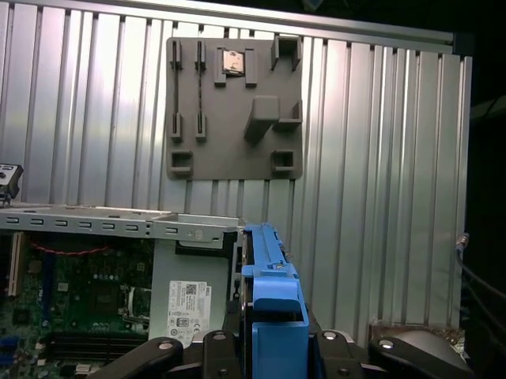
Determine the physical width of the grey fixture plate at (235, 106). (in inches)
8.0

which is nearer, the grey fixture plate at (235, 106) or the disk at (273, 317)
disk

